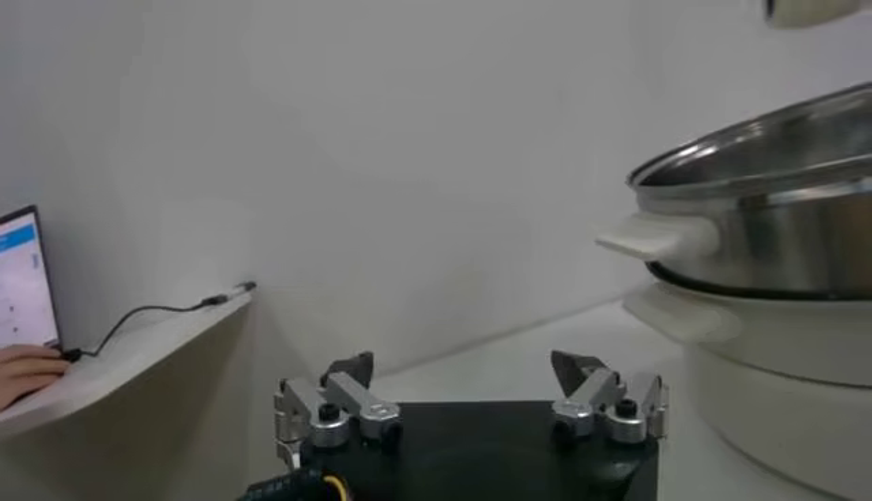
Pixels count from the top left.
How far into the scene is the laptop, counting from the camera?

It's 68.2 cm away.

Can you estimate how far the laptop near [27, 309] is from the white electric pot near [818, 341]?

Just about 95.0 cm.

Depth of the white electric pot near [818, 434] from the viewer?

The white electric pot near [818, 434] sits about 26.3 cm away.

